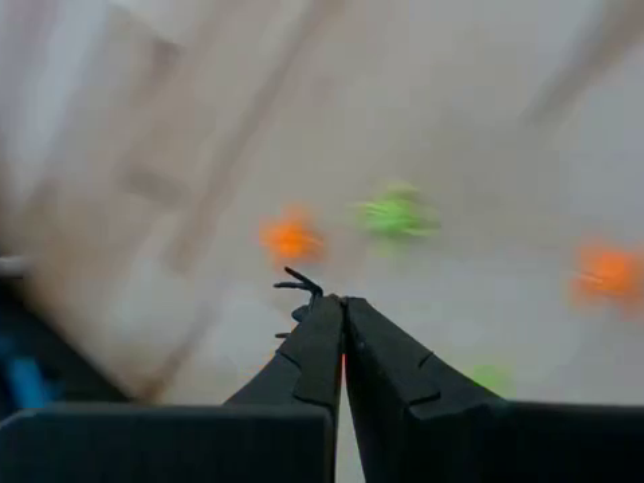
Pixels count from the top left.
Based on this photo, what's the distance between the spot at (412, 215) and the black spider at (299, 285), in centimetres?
6.2 cm
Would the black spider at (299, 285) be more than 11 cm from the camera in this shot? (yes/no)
Yes
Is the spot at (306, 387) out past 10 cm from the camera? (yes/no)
No
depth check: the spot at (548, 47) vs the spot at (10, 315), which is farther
The spot at (10, 315)
